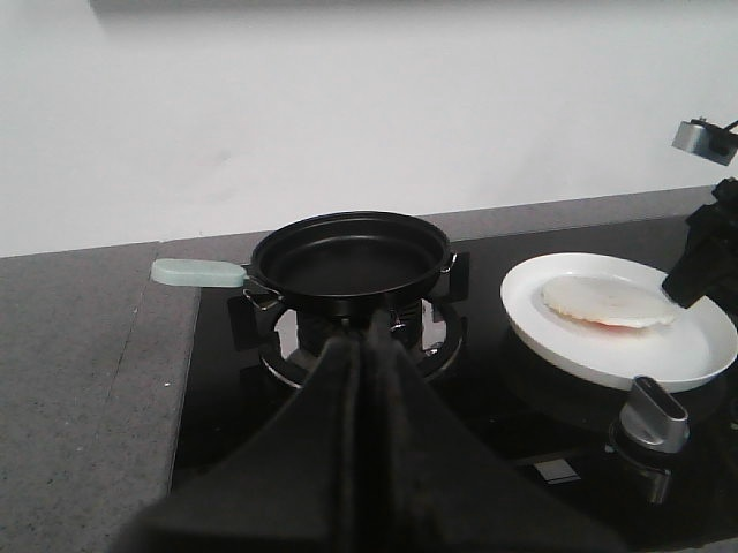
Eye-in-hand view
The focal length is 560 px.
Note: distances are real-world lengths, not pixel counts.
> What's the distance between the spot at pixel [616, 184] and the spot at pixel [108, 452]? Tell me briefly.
That's roughly 723 mm.
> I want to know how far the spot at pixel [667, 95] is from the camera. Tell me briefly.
Maybe 768 mm.
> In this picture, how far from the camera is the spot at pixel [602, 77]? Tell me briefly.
736 mm.
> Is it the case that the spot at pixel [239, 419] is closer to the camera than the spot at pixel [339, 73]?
Yes.
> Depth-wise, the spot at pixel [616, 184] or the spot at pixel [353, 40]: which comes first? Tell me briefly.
The spot at pixel [353, 40] is closest.
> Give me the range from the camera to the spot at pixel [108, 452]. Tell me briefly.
395 mm from the camera.
